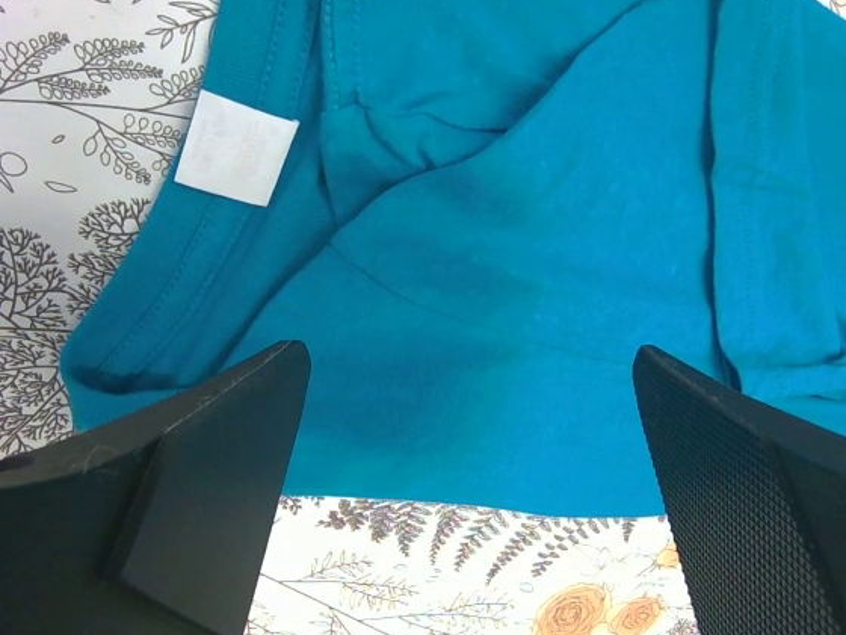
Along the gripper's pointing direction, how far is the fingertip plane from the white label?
4.1 cm
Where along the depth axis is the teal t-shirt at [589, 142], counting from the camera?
17.8 cm
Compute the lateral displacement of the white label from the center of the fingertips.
left: 5.8 cm
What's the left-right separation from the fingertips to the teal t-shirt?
right: 3.6 cm
